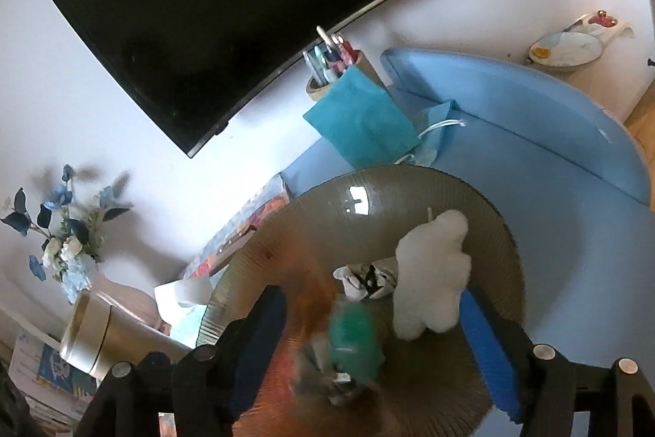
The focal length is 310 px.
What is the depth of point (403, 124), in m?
0.372
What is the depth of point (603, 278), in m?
0.191
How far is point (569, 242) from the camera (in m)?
0.222
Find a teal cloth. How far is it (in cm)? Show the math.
Pixel: (357, 115)
Edges: (338, 151), (391, 98)
Size in pixels = √((391 - 338)² + (151 - 98)²) = 75 px
True size ≈ 9.5 cm
Depth = focal length · true size / size in pixels = 310 · 9.5 / 75 = 39.3 cm
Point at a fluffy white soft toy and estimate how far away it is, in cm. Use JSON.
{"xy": [432, 262], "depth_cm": 21.7}
